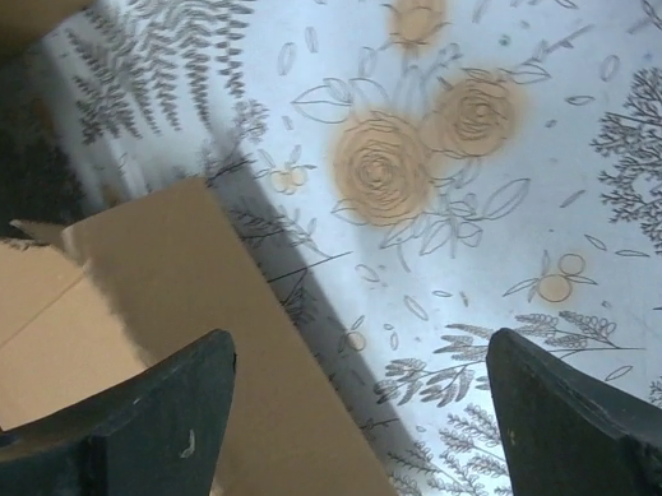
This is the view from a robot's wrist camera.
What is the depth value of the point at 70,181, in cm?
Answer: 30.4 centimeters.
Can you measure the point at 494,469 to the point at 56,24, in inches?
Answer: 11.3 inches.
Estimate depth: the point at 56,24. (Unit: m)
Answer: 0.272 meters.
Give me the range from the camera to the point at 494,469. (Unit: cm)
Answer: 22.8 centimeters.
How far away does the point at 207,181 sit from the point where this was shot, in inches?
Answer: 10.1 inches.
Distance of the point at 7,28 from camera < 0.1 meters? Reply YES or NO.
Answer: NO.
